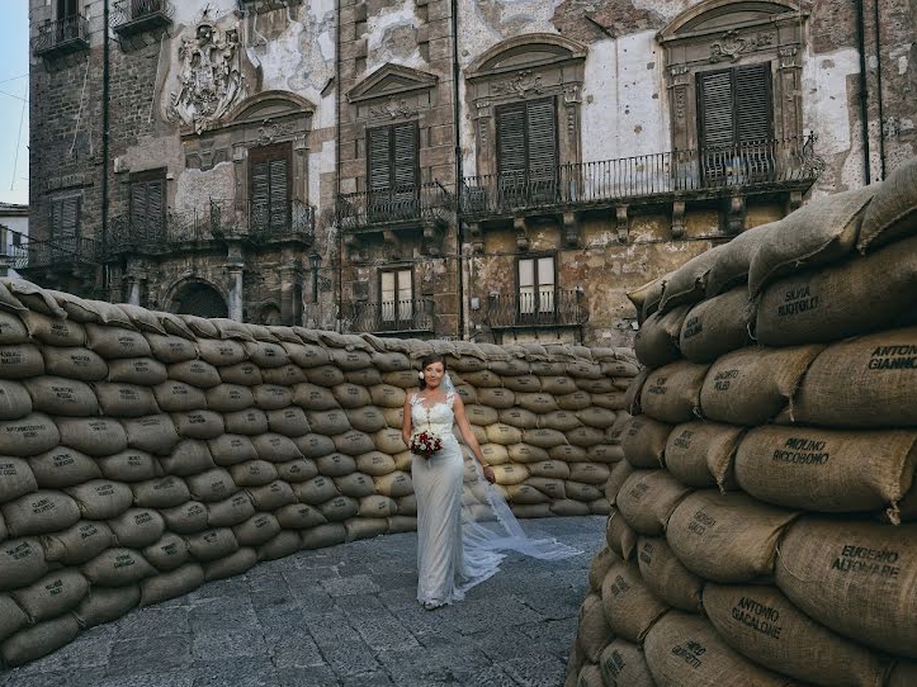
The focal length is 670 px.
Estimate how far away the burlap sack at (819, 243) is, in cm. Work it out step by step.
Edges: (751, 297), (877, 184)
Actual size ~ 36.9 cm
Size in the image = sqrt((877 - 751)**2 + (297 - 184)**2) = 169 px
Distance from the camera = focal length * actual size / size in the image = 670 * 36.9 / 169 = 146.3 cm
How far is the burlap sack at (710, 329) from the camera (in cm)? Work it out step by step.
Edges: (679, 343), (750, 314)
Actual size ~ 22.3 cm
Size in the image = sqrt((750 - 679)**2 + (343 - 314)**2) = 77 px
Distance from the camera = focal length * actual size / size in the image = 670 * 22.3 / 77 = 194.0 cm
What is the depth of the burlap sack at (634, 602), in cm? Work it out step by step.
Edges: (605, 576), (648, 630)
Actual size ~ 21.1 cm
Size in the image = sqrt((648 - 605)**2 + (630 - 576)**2) = 69 px
Distance from the camera = focal length * actual size / size in the image = 670 * 21.1 / 69 = 204.9 cm
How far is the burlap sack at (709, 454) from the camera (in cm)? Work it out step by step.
Edges: (664, 449), (736, 449)
Actual size ~ 20.3 cm
Size in the image = 736 - 664 = 72 px
Distance from the camera = focal length * actual size / size in the image = 670 * 20.3 / 72 = 188.9 cm
